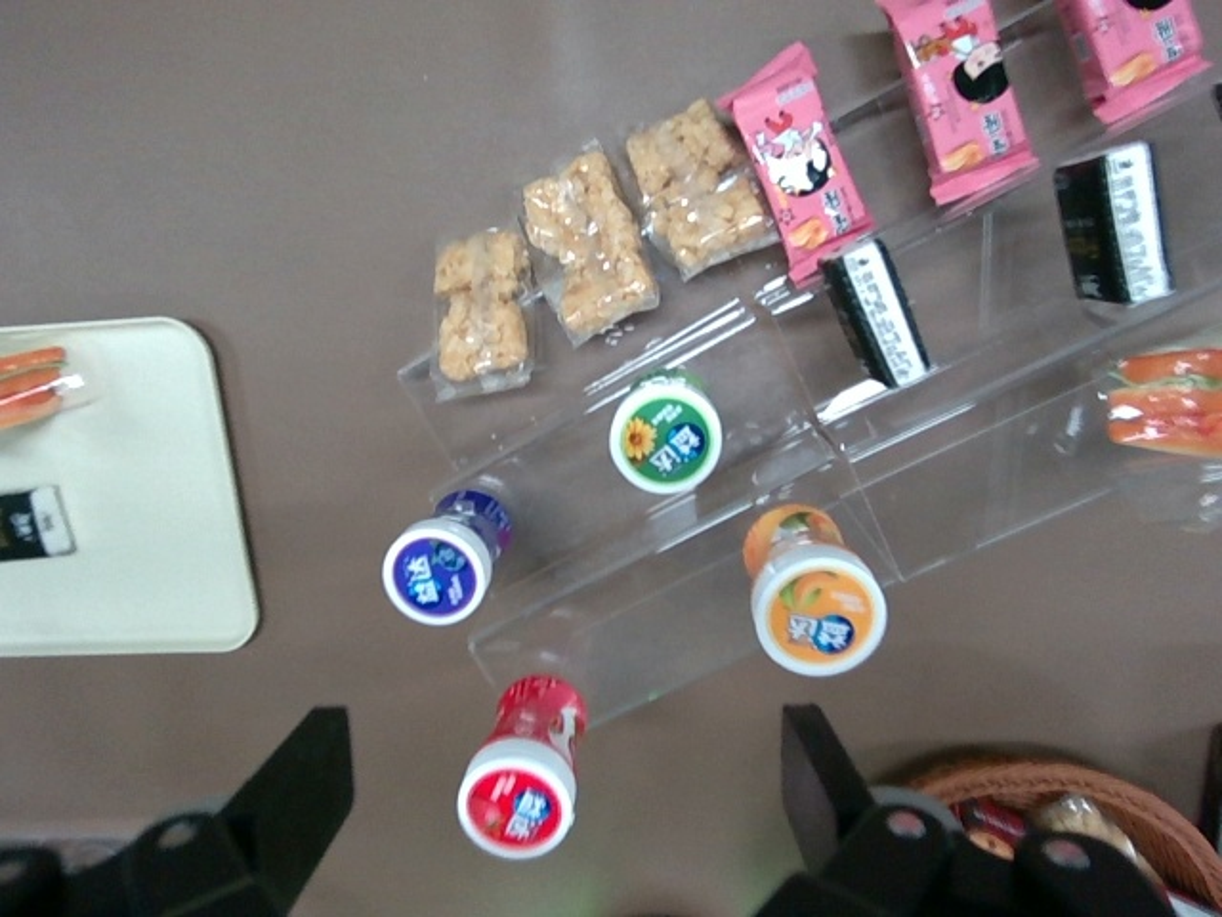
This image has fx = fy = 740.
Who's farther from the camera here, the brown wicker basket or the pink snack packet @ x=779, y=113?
the brown wicker basket
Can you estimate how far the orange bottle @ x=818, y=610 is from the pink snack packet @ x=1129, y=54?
~36.0cm
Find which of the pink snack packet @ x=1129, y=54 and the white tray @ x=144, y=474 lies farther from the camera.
the white tray
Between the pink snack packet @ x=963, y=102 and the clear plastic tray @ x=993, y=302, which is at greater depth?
the clear plastic tray
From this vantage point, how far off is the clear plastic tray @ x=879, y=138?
~47.9cm
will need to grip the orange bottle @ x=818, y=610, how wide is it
~5.2cm
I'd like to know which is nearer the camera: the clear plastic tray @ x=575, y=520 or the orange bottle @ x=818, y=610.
the orange bottle
